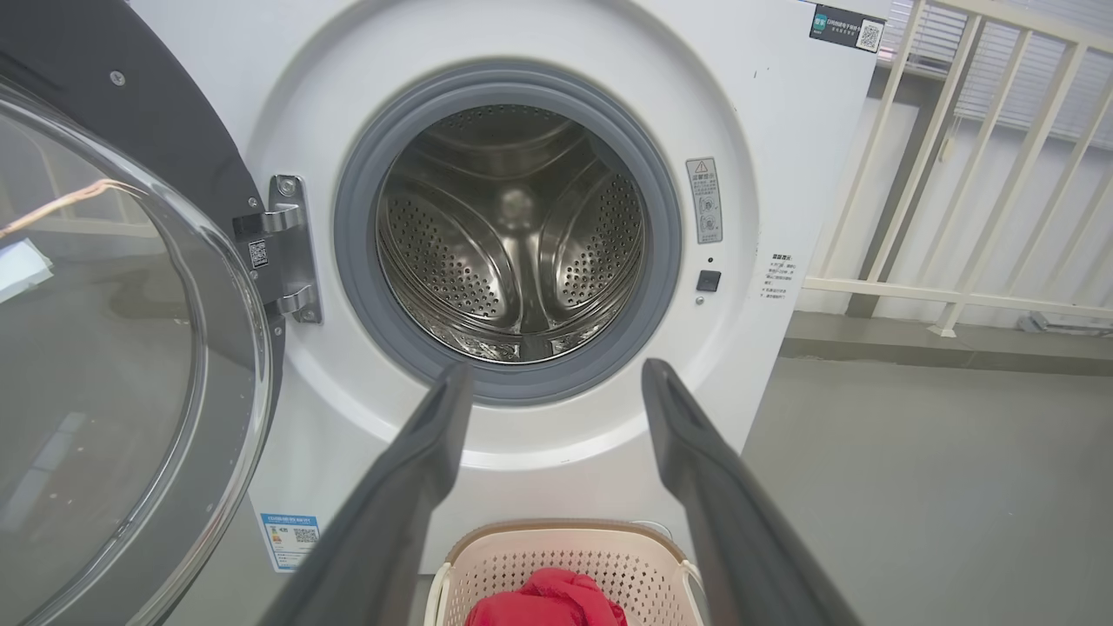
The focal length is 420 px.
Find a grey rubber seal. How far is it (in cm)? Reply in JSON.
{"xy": [484, 83], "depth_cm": 35.8}
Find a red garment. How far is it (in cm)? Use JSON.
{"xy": [558, 598], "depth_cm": 47.9}
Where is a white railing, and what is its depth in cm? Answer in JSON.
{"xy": [1033, 296], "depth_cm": 156.8}
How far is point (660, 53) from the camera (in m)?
0.353
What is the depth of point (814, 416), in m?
1.140
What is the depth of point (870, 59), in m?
0.353
